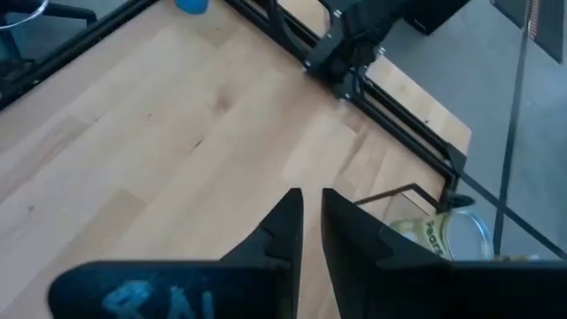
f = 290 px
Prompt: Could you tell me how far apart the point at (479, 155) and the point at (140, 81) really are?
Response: Estimated: 92.9 inches.

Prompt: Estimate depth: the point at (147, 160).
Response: Around 17.5 inches.

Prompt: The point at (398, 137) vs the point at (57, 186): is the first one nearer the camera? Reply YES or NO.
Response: NO

